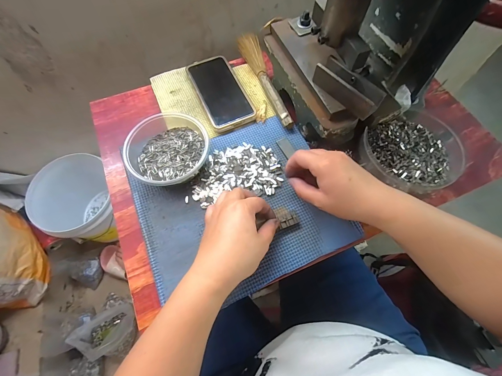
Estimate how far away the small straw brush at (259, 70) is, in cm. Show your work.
Edges: (245, 34), (285, 127)
True size across the view ~ 17.8 cm
Size in the image = sqrt((285 - 245)**2 + (127 - 34)**2) = 101 px
Focal length ~ 250 px
Depth = focal length * true size / size in the image = 250 * 17.8 / 101 = 44.1 cm
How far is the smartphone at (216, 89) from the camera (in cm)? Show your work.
Edges: (206, 59), (238, 126)
True size across the view ~ 12.8 cm
Size in the image = sqrt((238 - 206)**2 + (126 - 59)**2) = 74 px
Depth = focal length * true size / size in the image = 250 * 12.8 / 74 = 43.2 cm
